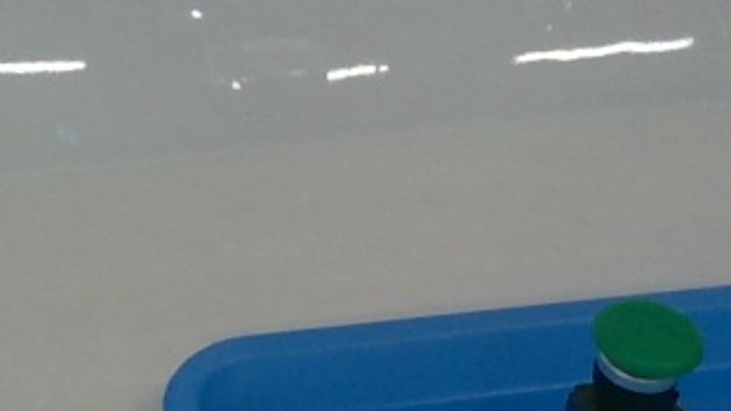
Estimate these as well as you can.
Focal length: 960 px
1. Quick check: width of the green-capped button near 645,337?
About 38 mm.
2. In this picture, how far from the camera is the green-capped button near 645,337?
About 330 mm.
